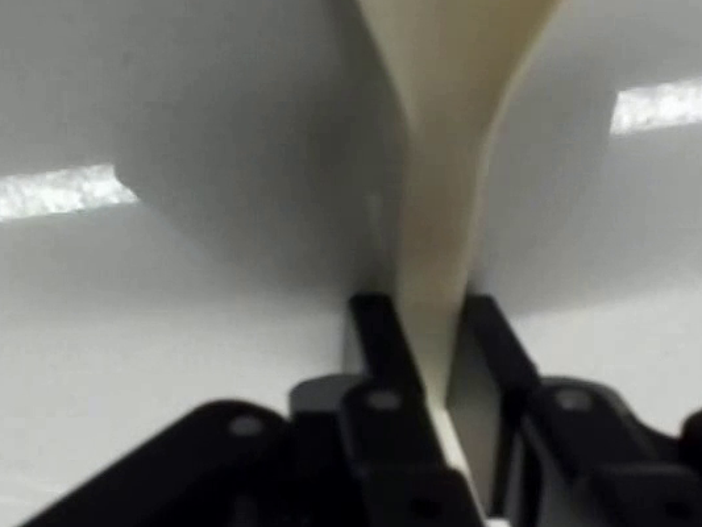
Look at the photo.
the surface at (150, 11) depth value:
14.3 centimeters
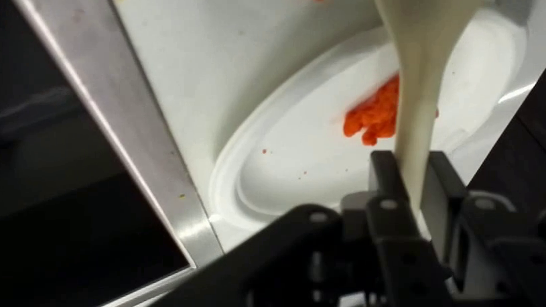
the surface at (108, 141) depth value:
15.9 centimeters
